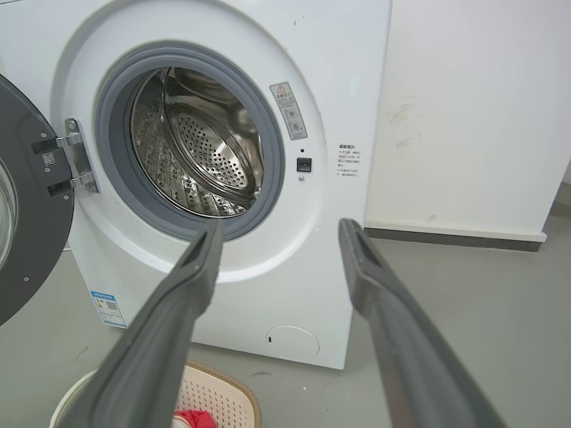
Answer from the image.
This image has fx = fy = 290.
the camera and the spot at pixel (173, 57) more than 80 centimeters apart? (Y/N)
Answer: N
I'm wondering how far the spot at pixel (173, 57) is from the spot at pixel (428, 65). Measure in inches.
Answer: 29.6 inches
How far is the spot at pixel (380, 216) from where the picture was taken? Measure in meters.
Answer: 1.100 meters
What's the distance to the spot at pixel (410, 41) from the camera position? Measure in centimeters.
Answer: 83.4 centimeters
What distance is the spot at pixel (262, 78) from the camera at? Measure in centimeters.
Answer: 40.7 centimeters
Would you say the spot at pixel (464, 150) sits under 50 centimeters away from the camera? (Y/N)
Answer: N
